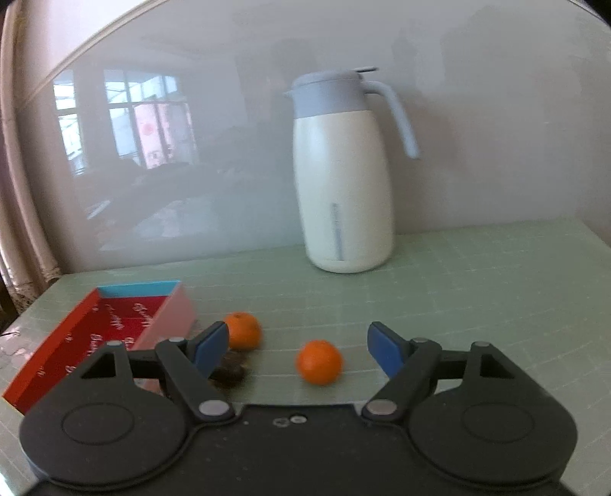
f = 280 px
The white jug @ (343,183) and the box @ (95,336) are 16 inches apart.
The z-distance from the camera to the white jug @ (343,183) is 13 inches.
The z-distance from the camera to the box @ (95,336) is 13 inches.
From where the picture was taken, the surface at (209,229) is about 21 inches away.
Between the surface at (186,370) and the surface at (115,50), the one more in the foreground is the surface at (186,370).
